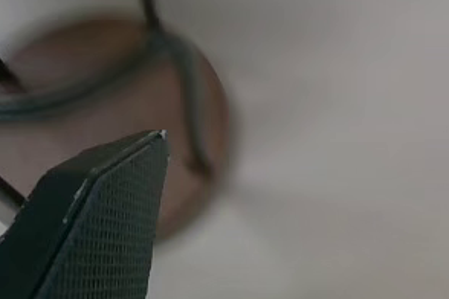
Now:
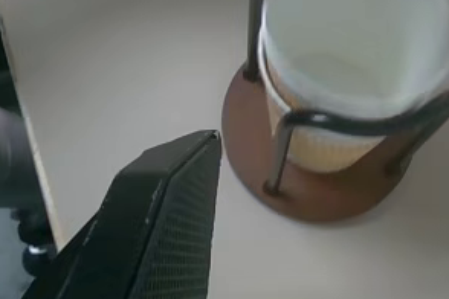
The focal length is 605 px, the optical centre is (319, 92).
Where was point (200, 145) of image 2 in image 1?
on the gripper
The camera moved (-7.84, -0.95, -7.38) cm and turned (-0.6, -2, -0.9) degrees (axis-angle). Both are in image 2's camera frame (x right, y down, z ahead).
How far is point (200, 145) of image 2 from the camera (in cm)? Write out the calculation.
Match in image 1: it moves with the camera, so can't triangulate
Estimated depth ~ 9.3 cm
